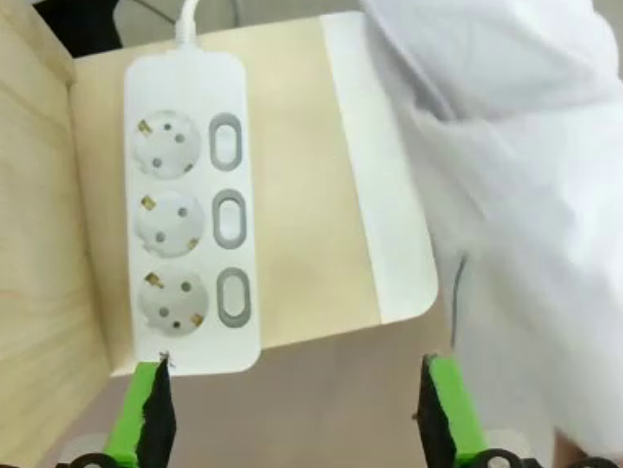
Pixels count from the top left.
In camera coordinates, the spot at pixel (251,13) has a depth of 1.330 m.
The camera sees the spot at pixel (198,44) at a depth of 0.323 m.
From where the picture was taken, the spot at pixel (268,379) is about 0.397 m away.
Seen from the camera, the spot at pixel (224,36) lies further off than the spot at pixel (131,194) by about 0.047 m.
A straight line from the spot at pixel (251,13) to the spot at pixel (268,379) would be 1.125 m long.
